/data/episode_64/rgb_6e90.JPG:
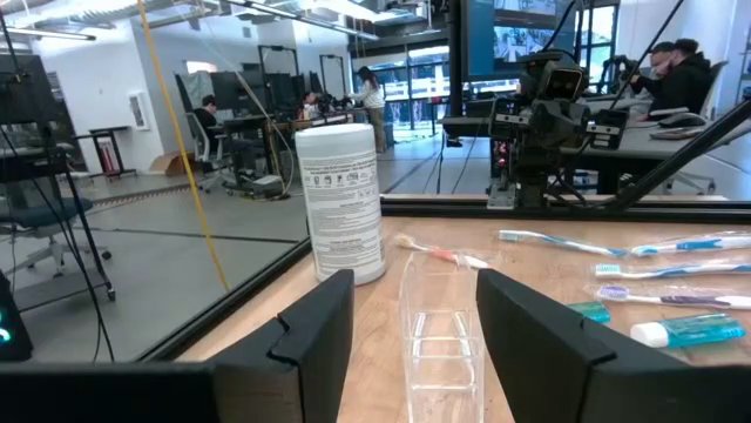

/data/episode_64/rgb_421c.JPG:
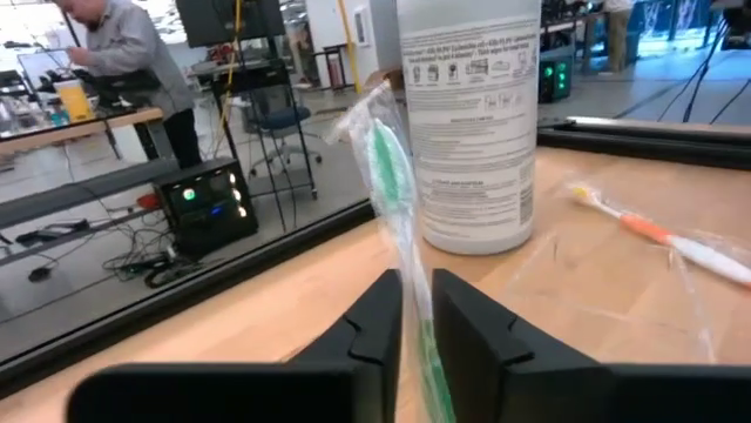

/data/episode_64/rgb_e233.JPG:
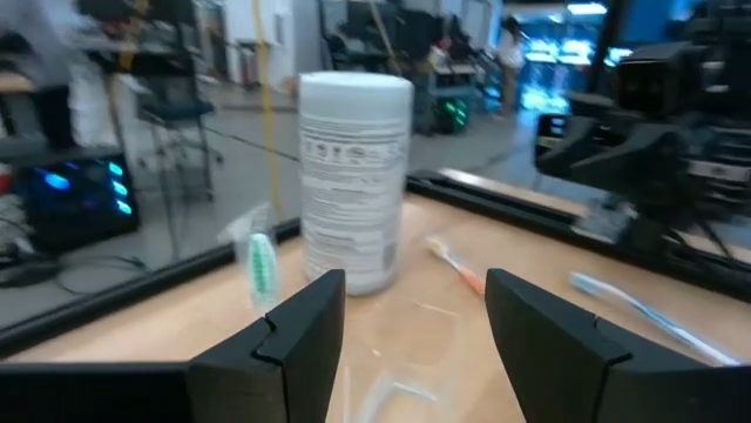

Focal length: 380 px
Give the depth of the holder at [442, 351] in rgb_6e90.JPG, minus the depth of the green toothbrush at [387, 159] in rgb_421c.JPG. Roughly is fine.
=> 26 cm
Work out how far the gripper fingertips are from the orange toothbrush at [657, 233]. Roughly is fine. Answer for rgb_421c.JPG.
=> approximately 30 cm
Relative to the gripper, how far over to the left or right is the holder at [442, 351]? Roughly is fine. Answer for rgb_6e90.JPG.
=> right: 5 cm
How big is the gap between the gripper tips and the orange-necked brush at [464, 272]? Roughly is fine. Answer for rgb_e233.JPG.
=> approximately 35 cm
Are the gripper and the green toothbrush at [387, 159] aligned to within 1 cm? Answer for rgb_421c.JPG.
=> nope
